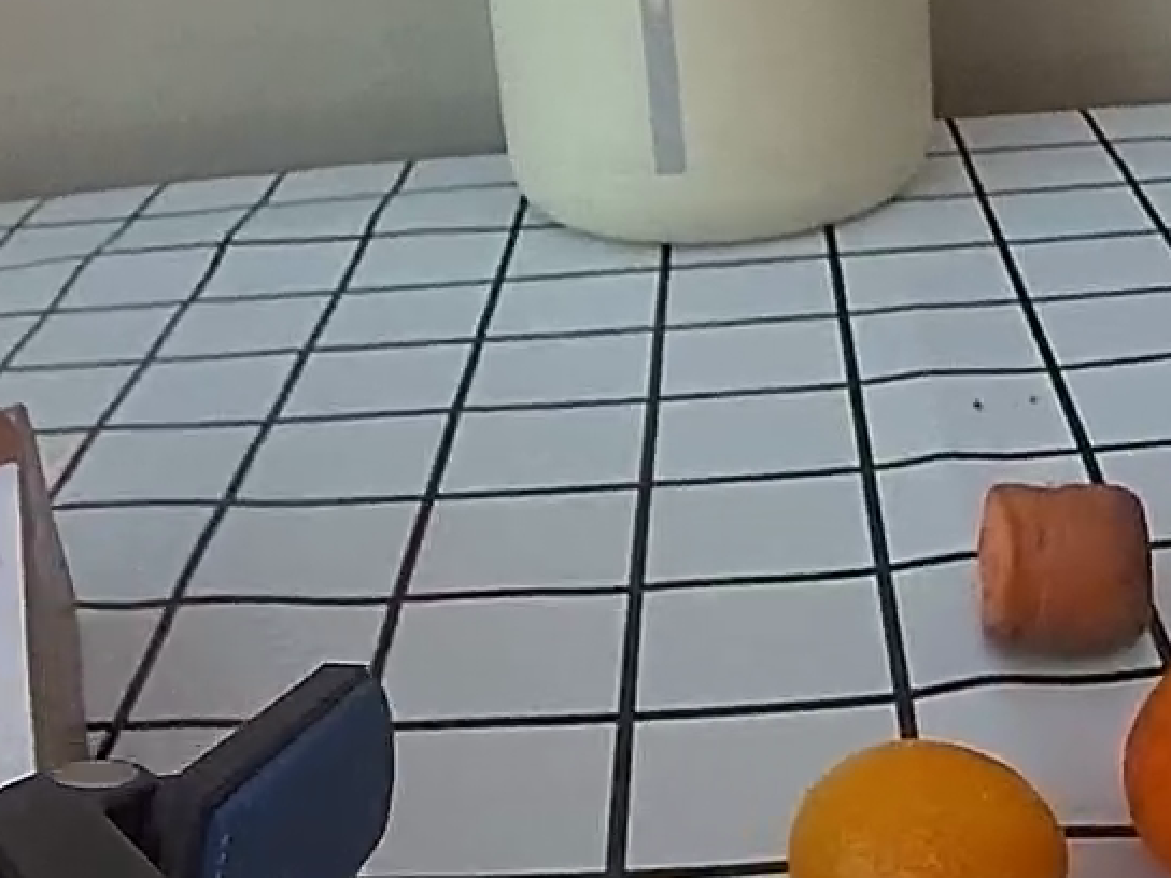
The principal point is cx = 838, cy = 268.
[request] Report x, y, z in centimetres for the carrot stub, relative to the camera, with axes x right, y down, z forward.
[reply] (4.0, 4.3, 26.0)
